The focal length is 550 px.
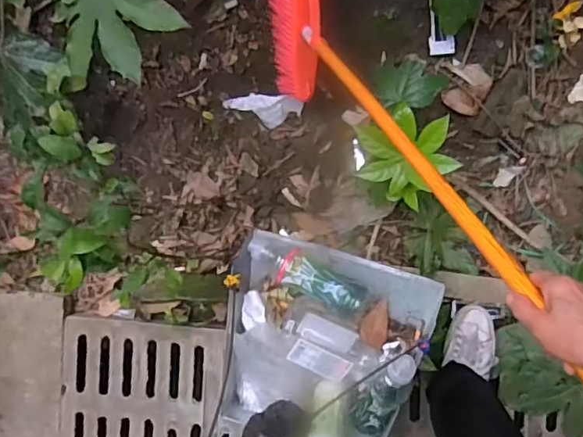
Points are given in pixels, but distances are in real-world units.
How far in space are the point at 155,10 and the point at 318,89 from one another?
0.512 meters

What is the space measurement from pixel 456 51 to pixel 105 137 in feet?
2.530

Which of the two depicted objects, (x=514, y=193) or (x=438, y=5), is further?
(x=514, y=193)

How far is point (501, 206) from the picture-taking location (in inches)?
44.12

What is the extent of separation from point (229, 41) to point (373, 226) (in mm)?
490

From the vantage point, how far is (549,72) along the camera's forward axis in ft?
3.522

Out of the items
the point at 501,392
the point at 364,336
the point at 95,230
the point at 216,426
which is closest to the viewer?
the point at 95,230

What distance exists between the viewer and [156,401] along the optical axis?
122.6 centimetres

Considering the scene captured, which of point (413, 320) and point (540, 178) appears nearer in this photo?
point (413, 320)

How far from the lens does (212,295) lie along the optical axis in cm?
122.8

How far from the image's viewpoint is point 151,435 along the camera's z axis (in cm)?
123.3

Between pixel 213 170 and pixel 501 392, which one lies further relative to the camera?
pixel 213 170

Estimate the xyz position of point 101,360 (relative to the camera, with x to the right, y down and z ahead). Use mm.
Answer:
(-402, 302, 1239)

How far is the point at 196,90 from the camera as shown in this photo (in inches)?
47.11

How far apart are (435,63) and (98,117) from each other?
0.723 m

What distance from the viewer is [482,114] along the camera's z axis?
1092 mm

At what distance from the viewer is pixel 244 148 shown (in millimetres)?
1191

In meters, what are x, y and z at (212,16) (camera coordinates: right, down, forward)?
(-0.160, -0.420, 1.148)

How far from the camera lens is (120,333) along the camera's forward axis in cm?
123.4

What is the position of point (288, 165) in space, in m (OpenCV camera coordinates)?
(-0.003, -0.114, 1.173)

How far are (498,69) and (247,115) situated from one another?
1.750ft

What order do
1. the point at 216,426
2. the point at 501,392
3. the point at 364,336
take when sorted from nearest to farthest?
the point at 364,336
the point at 501,392
the point at 216,426

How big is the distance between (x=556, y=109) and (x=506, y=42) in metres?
0.174
